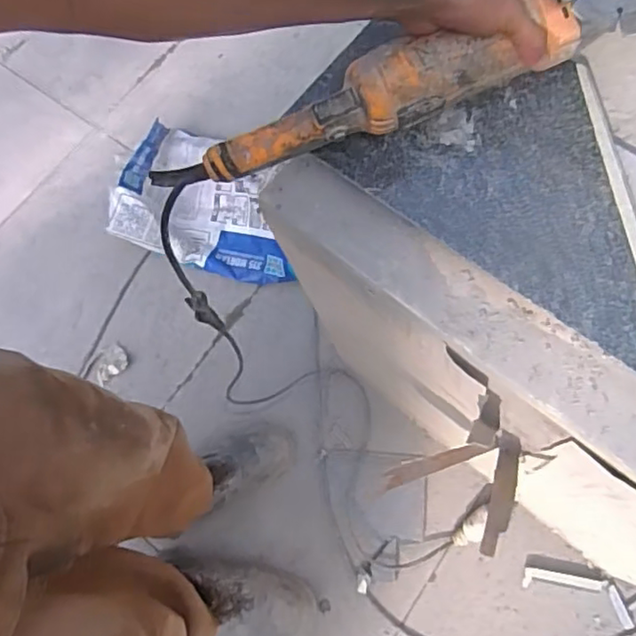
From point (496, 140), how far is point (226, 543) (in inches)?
36.44

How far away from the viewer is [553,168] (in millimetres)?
473

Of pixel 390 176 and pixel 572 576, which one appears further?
pixel 572 576

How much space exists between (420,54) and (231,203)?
91.5 centimetres

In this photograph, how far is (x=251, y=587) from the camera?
1109 mm

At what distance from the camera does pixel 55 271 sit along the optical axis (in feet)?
4.671

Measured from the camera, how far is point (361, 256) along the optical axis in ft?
1.706

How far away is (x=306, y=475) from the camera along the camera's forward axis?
1.186 metres

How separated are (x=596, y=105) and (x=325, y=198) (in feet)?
0.802

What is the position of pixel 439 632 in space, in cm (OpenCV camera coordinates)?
(20.9, 52.8, 108.5)

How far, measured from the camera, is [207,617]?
3.195ft

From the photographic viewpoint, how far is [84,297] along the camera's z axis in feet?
4.602

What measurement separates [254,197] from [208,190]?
106 millimetres

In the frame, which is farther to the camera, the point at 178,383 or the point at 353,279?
the point at 178,383

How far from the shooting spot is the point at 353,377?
1199 millimetres

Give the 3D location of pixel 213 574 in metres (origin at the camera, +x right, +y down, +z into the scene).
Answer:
(-0.168, 0.418, 1.077)

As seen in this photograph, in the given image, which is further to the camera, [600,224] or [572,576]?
[572,576]

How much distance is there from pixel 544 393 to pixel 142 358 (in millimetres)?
996

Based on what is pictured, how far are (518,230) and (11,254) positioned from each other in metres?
1.305

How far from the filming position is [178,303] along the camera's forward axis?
132.5 centimetres

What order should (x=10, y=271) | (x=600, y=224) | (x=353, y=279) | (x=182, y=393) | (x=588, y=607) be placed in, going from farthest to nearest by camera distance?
1. (x=10, y=271)
2. (x=182, y=393)
3. (x=588, y=607)
4. (x=353, y=279)
5. (x=600, y=224)

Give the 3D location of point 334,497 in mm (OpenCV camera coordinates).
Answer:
(34, 327, 1171)

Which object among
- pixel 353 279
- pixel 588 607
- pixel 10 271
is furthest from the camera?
pixel 10 271
